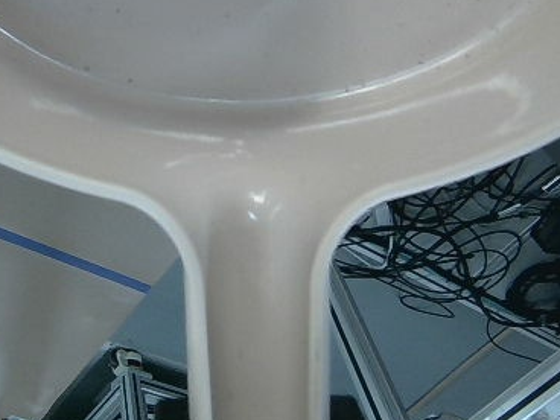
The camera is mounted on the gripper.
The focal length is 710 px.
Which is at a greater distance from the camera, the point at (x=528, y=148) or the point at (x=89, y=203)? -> the point at (x=89, y=203)
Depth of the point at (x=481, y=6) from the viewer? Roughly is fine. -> 21cm
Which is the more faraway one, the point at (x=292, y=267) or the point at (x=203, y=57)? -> the point at (x=203, y=57)
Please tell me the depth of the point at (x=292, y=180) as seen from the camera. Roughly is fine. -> 18cm
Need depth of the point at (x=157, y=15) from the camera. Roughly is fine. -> 22cm
